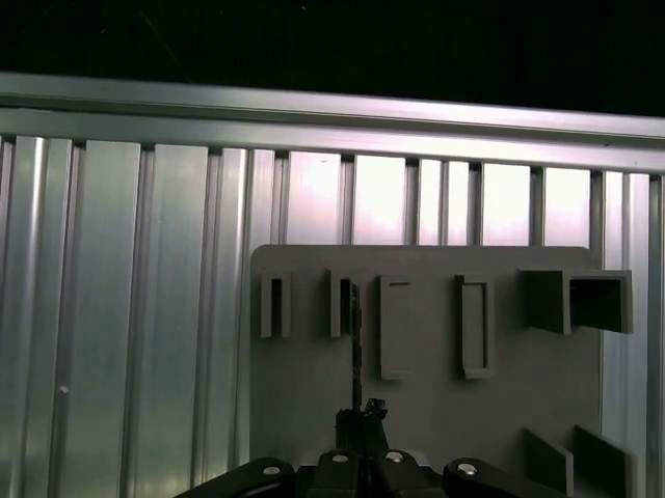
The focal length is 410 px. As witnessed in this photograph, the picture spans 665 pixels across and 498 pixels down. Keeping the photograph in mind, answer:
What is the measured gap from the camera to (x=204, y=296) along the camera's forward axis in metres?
0.239

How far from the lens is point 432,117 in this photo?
9.87 inches

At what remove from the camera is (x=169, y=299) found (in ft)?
0.777

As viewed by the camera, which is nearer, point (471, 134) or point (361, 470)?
point (361, 470)

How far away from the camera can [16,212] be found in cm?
23.3

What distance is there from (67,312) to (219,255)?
0.092m

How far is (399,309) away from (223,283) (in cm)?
10.2

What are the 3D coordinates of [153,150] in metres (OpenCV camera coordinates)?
(-0.106, -0.061, 0.243)

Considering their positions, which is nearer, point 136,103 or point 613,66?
point 136,103

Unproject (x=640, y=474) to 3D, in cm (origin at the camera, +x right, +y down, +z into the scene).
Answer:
(19.1, 13.7, 25.2)

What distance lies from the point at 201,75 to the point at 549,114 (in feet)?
3.212

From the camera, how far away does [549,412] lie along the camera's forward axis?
0.244 meters

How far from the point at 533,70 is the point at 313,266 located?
44.30 inches

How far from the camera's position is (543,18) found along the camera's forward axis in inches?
43.16

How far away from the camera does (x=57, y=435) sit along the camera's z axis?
0.758ft

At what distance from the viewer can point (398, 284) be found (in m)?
0.232

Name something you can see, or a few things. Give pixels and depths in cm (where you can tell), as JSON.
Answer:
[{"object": "ram", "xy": [355, 343]}, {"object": "tray", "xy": [426, 416], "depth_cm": 23.9}, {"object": "raised block", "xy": [340, 305], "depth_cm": 23.1}]

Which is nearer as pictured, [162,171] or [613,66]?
[162,171]
